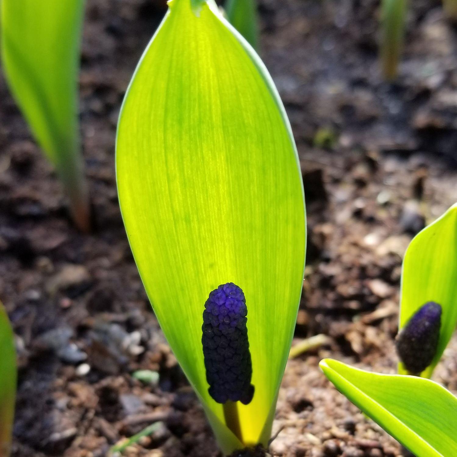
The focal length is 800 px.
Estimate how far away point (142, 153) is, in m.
0.159
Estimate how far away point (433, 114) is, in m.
0.334
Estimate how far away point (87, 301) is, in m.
0.251
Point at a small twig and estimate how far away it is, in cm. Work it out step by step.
Pixel: (308, 345)
Opposite edges: (289, 353), (327, 336)
Span in pixels = √((327 − 289)² + (353 − 336)²) = 42 px
Real span ≈ 1.3 cm
Depth = focal length × real span ÷ span in pixels = 800 × 1.3 ÷ 42 = 24.8 cm
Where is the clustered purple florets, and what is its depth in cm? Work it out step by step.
Pixel: (227, 345)
Opposite edges: (222, 284), (231, 400)
Span in pixels = √((231 − 222)² + (400 − 284)²) = 116 px
Real span ≈ 2.4 cm
Depth = focal length × real span ÷ span in pixels = 800 × 2.4 ÷ 116 = 16.6 cm
